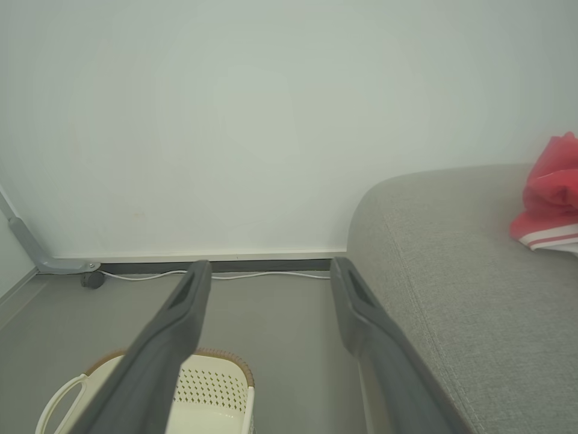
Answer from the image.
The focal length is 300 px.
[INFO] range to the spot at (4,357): 26in.
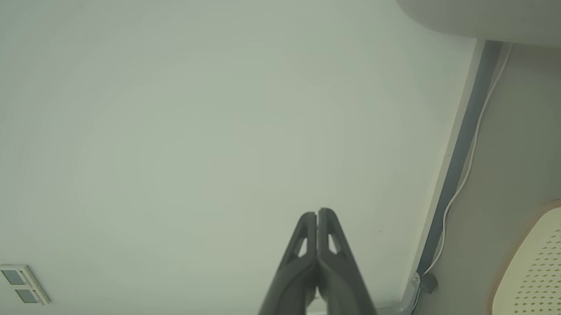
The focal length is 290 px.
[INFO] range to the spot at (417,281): 36in.
